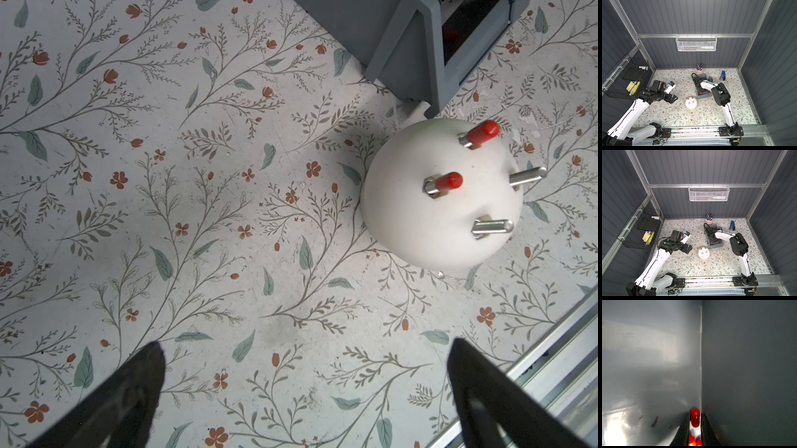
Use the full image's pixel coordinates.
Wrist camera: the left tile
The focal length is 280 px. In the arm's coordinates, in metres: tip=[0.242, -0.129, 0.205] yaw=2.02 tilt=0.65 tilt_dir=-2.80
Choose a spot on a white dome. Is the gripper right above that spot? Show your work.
White dome: pixel (419, 225)
Where the gripper would land: (287, 284)
Gap right in the image ≈ 0.091 m
Gap up in the image ≈ 0.047 m
Image right, in the arm's axes = (cos(yaw), sin(yaw)) = (cos(2.02), sin(2.02)) = (-0.434, 0.901)
Image up, in the arm's axes = (-sin(yaw), cos(yaw)) = (-0.901, -0.434)
Move = gap right * image right + gap up * image up = 0.091 * (-0.434, 0.901) + 0.047 * (-0.901, -0.434) = (-0.082, 0.062) m
New position = tip + move = (0.242, -0.129) + (-0.082, 0.062) = (0.160, -0.067) m
Distance to move = sqrt((-0.082)^2 + 0.062^2) = 0.103 m
Lined up (within 0.02 m)? 0.103 >= 0.02, so no
